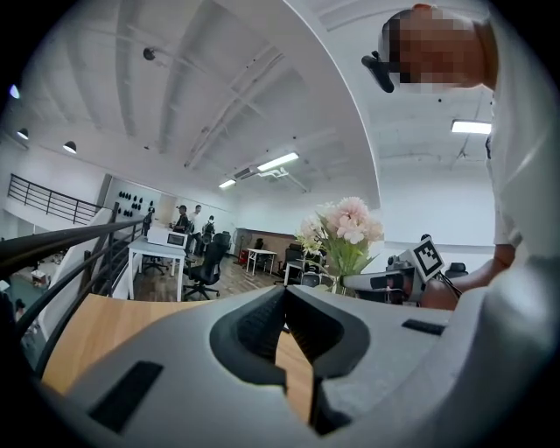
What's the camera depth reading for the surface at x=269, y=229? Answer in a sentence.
The photo places the surface at x=269, y=229 at a depth of 4.52m.
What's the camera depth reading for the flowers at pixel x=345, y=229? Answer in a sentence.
The photo places the flowers at pixel x=345, y=229 at a depth of 0.21m.
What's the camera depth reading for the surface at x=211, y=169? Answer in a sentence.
The photo places the surface at x=211, y=169 at a depth of 4.73m.
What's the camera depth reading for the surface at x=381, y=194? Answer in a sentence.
The photo places the surface at x=381, y=194 at a depth of 2.47m.
